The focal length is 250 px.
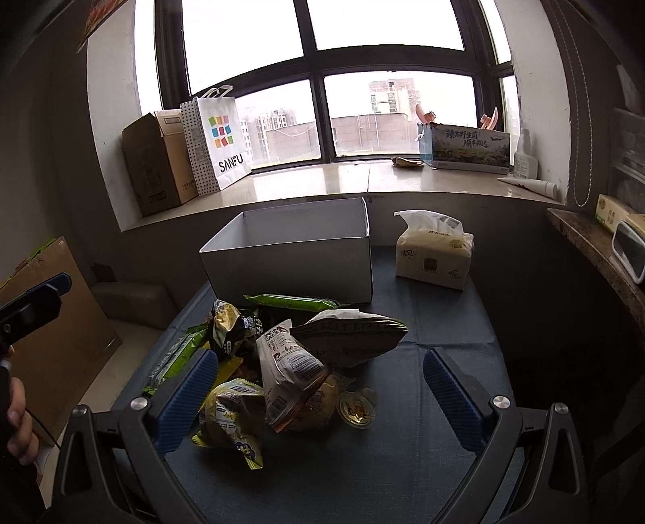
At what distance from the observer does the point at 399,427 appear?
224 mm

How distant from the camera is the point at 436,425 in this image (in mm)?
214

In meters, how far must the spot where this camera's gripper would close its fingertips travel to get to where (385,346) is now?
0.060

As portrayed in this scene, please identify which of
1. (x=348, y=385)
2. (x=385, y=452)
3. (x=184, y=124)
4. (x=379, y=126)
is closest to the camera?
(x=385, y=452)

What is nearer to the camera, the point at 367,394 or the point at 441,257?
the point at 367,394

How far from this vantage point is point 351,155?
3.222ft

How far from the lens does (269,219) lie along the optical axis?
557mm

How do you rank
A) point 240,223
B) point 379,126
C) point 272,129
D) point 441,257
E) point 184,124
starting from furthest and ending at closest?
point 272,129
point 379,126
point 184,124
point 240,223
point 441,257

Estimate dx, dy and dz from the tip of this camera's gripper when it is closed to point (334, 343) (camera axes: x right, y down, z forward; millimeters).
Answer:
(11, 9, 43)

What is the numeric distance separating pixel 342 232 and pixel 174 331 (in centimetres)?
41.0

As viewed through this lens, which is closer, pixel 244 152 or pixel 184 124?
pixel 184 124

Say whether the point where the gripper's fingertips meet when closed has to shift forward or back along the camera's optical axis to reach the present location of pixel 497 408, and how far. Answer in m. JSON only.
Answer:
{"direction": "back", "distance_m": 0.072}

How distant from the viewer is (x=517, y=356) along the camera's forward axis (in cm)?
66.3

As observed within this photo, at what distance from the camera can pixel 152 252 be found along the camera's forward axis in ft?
2.466

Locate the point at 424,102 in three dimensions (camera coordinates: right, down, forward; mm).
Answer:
(449, -740, 775)

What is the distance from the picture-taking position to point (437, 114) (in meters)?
0.790

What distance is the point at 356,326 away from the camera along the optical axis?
0.540 ft

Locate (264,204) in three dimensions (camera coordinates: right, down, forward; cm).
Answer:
(-12.9, -18.2, 57.4)

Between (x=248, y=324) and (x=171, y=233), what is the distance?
572 mm

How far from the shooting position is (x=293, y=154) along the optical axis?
1.038 metres

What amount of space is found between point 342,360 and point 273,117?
112.5 cm

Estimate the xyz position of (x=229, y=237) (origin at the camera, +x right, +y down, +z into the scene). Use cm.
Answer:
(-18.9, -8.9, 50.0)

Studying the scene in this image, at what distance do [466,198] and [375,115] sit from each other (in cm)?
66.0

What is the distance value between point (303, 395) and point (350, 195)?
1.453 ft

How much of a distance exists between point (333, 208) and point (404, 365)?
0.357 m

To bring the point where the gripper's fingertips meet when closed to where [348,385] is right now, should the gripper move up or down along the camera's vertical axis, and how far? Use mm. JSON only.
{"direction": "down", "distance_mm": 87}

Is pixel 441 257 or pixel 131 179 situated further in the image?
pixel 131 179
